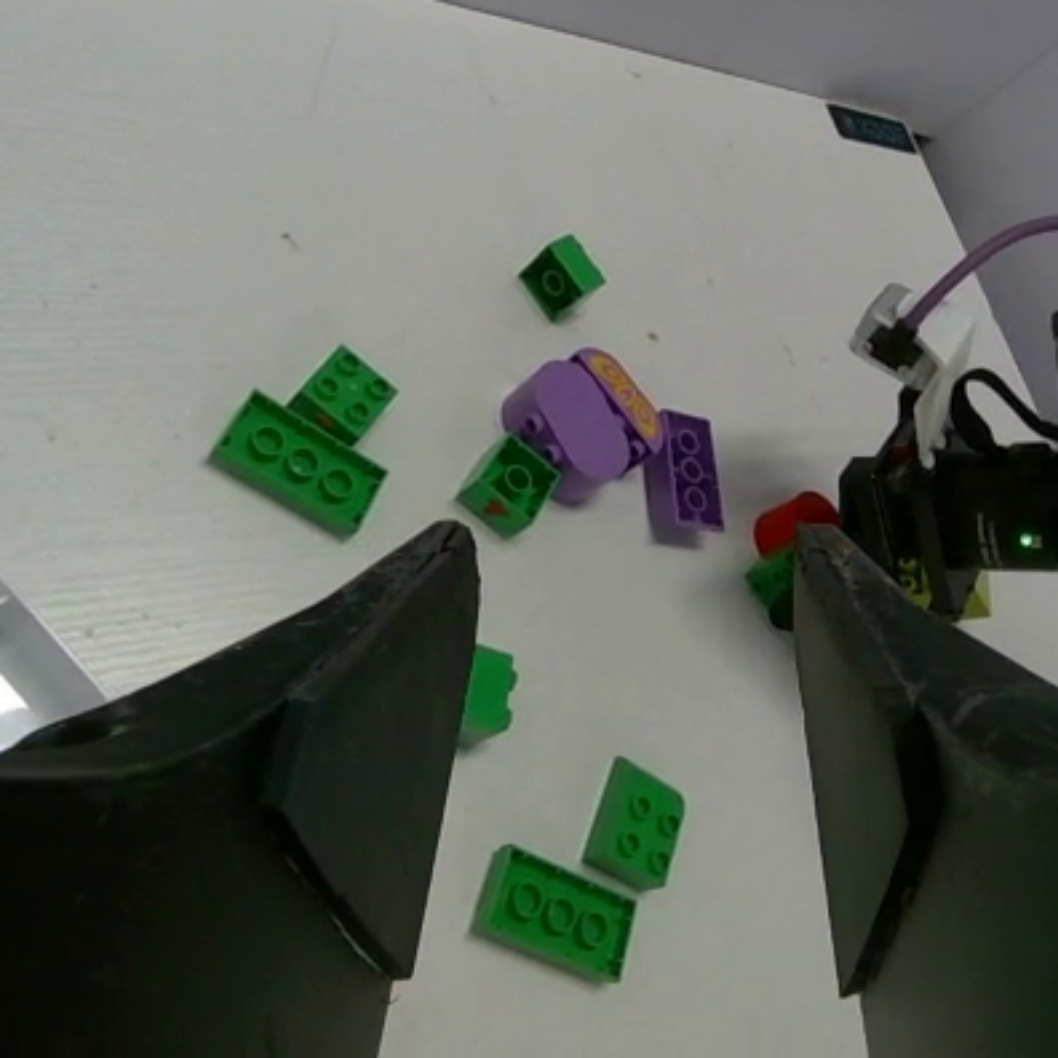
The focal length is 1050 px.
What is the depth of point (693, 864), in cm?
46.9
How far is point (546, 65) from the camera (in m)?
0.642
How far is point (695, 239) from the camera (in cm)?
66.1
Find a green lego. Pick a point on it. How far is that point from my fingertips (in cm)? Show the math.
Where the fingertips would meet: at (631, 545), depth ~ 14.9 cm
Green lego: at (639, 818), depth ~ 43.8 cm
Ahead = object depth - fingertip depth = 43.8 - 14.9 = 28.9 cm
Right of the fingertips ~ -0.7 cm
Down from the fingertips ~ 14.7 cm
Distance = sqrt(ahead**2 + right**2 + down**2) = sqrt(28.9**2 + (-0.7)**2 + 14.7**2) = 32.4 cm
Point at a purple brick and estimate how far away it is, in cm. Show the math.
Pixel: (562, 415)
Opposite edges: (530, 378), (606, 481)
Size in the image = sqrt((606 - 530)**2 + (481 - 378)**2) = 128 px
Actual size ~ 6.0 cm
Depth = focal length * actual size / size in the image = 1050 * 6.0 / 128 = 49.2 cm
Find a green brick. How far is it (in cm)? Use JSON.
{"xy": [538, 909], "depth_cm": 40.5}
